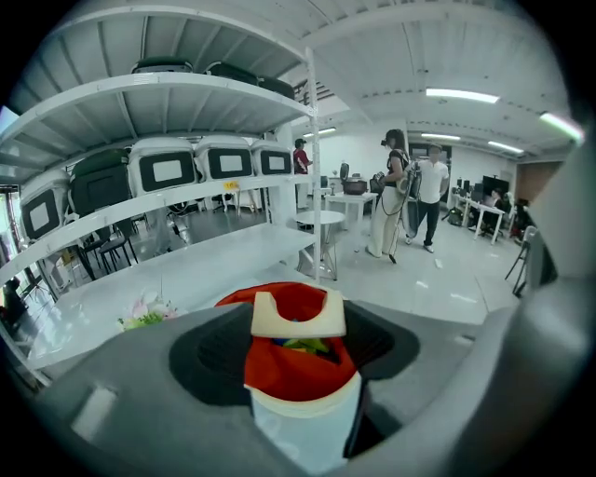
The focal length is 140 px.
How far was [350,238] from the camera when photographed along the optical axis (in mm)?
2419

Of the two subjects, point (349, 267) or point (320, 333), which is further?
point (349, 267)

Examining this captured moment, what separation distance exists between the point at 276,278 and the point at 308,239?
527mm

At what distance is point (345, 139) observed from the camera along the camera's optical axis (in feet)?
12.40

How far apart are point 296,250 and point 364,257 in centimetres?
131.0

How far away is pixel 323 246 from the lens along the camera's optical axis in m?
2.19

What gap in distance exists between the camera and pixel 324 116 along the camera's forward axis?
3.22 m

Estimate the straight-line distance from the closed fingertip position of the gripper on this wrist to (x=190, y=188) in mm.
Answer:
504

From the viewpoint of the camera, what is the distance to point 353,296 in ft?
3.99

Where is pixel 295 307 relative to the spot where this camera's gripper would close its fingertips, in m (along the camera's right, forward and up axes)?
(-0.010, 0.115, -0.072)

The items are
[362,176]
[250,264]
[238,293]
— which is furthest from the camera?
[362,176]

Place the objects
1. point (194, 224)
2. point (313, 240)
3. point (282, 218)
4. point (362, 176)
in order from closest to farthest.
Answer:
1. point (313, 240)
2. point (282, 218)
3. point (194, 224)
4. point (362, 176)

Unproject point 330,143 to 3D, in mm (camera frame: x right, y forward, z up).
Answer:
(1103, 4131, 3047)

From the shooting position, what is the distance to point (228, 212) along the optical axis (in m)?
3.86

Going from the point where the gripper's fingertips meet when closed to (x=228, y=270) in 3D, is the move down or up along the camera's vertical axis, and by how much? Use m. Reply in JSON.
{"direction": "down", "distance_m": 0.116}

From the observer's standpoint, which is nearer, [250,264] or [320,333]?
[320,333]

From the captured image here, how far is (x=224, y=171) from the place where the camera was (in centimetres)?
60.8

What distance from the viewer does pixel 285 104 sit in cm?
56.1

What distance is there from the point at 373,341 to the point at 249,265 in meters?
0.68

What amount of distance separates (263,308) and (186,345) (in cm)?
6.0

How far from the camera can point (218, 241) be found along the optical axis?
957 mm

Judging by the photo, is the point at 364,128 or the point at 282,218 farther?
the point at 364,128

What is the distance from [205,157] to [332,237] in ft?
7.45

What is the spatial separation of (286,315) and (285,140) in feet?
4.32

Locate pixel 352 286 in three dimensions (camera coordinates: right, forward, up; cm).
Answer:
(57.4, 134.8, -53.2)

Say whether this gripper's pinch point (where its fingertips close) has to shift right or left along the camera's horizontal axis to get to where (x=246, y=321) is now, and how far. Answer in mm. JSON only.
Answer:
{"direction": "left", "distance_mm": 39}

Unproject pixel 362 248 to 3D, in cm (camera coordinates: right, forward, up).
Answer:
(101.2, 203.8, -20.2)
